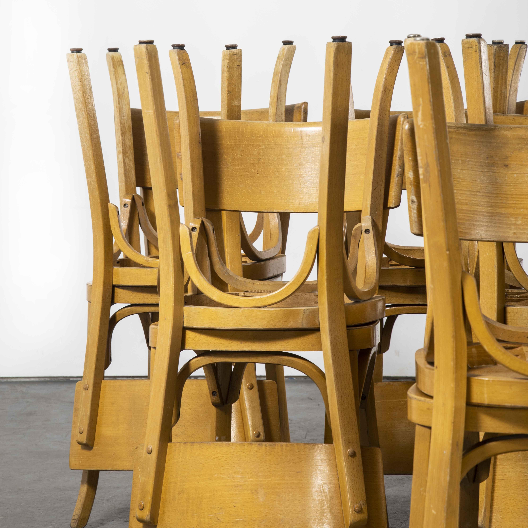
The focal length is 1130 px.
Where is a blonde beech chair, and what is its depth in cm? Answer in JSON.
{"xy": [263, 307], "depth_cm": 195.8}
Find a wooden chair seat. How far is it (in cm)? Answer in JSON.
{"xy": [267, 328], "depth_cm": 186.7}
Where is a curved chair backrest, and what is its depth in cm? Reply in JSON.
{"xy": [284, 157], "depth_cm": 200.2}
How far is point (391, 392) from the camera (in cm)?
241.2
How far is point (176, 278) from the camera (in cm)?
191.4
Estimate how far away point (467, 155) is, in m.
1.527
